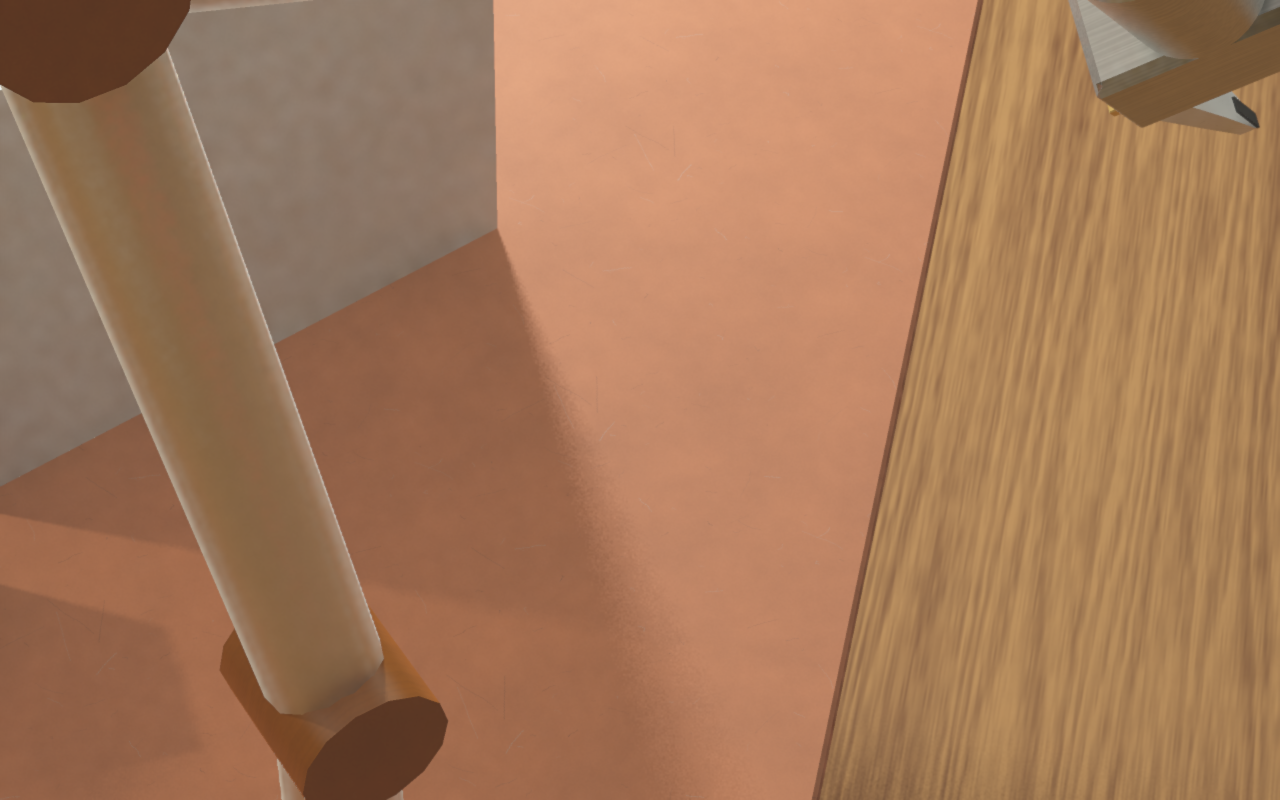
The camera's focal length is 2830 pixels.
Operator: How much distance separates the camera from the spot at <310, 44>?
Robot: 1.24 m
Operator: Which is closest to the camera between the spot at <213, 145> and the spot at <897, 644>?
Robot: the spot at <213, 145>
Operator: How far is the spot at <310, 44> from the spot at <110, 794>?
Robot: 0.33 m
